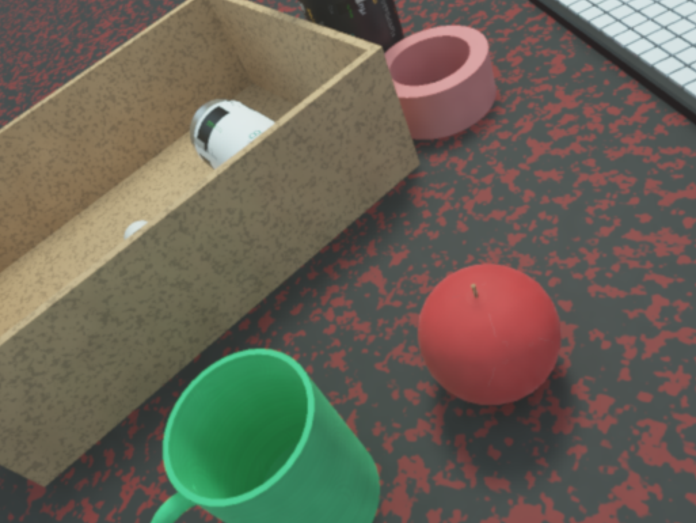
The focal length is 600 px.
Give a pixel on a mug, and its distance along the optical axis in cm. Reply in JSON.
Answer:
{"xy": [247, 447], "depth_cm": 36.8}

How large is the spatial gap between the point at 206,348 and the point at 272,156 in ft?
0.539

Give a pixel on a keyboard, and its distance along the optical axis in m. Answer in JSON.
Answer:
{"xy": [687, 44], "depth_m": 0.495}

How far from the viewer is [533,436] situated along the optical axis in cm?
35.1

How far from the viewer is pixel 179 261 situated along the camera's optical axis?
0.431 meters

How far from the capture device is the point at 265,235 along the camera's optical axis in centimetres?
46.8

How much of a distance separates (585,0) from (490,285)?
0.394 meters

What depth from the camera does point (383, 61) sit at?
460 mm

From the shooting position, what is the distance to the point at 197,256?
1.438ft

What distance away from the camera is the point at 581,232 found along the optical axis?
432 mm

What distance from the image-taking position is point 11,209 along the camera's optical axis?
628 millimetres

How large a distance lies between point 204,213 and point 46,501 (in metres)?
0.243

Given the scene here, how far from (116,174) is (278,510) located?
1.658ft

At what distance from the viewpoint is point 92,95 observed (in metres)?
0.626

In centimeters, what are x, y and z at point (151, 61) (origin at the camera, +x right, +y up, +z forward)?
(-21.1, 21.4, 64.6)

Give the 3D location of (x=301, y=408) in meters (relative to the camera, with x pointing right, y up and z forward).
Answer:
(-0.028, -0.090, 0.366)
